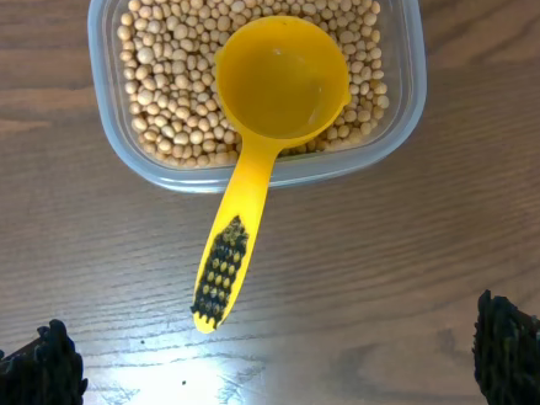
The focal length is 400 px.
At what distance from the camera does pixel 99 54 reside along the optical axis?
0.605ft

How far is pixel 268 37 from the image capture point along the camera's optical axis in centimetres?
20.3

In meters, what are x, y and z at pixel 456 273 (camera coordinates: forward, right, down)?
(0.284, 0.132, 0.051)

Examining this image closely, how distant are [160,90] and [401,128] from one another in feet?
0.404

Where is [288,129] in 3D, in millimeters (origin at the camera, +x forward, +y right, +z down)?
(206, 9, -37)

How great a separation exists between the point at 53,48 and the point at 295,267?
0.211 metres

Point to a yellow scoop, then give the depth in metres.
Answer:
(278,85), 0.213 metres

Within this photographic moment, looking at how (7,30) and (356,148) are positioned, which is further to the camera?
(7,30)

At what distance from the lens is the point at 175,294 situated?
0.263 meters

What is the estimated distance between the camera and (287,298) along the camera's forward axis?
0.272 m

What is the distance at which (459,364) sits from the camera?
287 mm

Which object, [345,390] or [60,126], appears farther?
[345,390]

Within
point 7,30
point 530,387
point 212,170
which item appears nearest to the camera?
point 530,387

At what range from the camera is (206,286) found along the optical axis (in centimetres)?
18.2

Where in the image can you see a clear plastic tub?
[106, 123]

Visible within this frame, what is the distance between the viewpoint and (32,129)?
0.818 feet

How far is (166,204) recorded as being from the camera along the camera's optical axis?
261 millimetres

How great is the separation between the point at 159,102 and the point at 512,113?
243mm

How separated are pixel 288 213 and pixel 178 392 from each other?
0.141m
